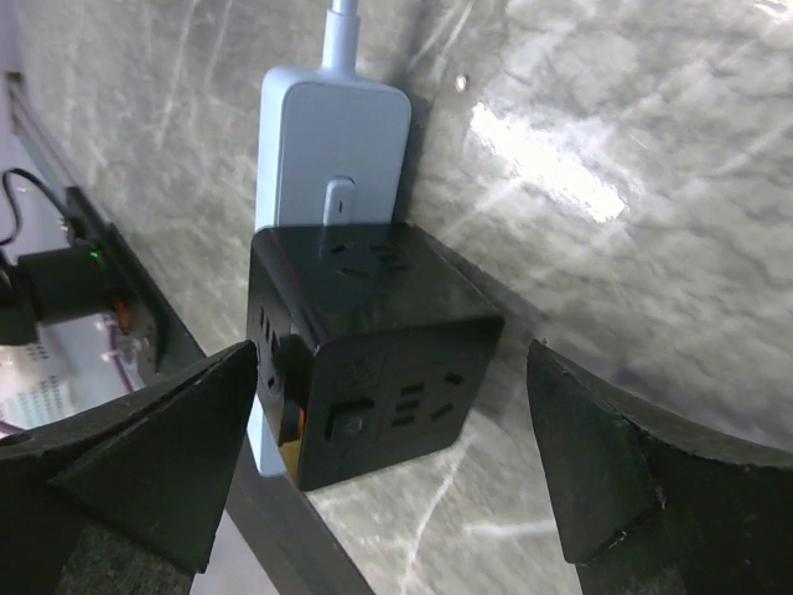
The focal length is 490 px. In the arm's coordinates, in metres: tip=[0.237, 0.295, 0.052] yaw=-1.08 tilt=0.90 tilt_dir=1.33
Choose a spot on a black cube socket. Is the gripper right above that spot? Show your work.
Black cube socket: at (376, 337)
Where the gripper would land: (388, 355)
Gap right in the image ~ 0.016 m (measured in the arm's xy plane; from this camera angle, the point appears left of the landing spot)
Gap up in the image ~ 0.017 m
Image right, in the arm's axes = (cos(yaw), sin(yaw)) = (cos(-1.08), sin(-1.08)) = (0.471, -0.882)
Image up, in the arm's axes = (-sin(yaw), cos(yaw)) = (0.882, 0.471)
Move = gap right * image right + gap up * image up = 0.016 * (0.471, -0.882) + 0.017 * (0.882, 0.471) = (0.023, -0.006) m
Target = tip + move = (0.237, 0.295) + (0.023, -0.006) = (0.260, 0.289) m
Length of the move = sqrt(0.023**2 + (-0.006)**2) = 0.024 m
Lined up (within 0.02 m)? 0.024 >= 0.02, so no
